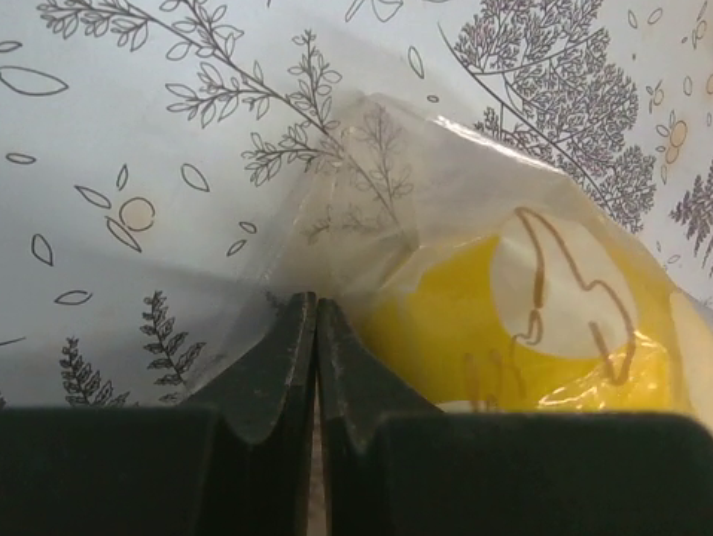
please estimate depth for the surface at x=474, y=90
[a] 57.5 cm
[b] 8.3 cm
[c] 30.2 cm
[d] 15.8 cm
d
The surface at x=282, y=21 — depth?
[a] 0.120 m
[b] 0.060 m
a
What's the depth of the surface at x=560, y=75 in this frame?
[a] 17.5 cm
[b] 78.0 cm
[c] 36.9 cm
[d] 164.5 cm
a
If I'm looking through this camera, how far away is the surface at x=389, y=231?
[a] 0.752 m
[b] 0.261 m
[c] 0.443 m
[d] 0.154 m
d
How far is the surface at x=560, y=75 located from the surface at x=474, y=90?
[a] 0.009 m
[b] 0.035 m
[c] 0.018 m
b
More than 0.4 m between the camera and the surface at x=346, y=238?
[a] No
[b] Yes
a
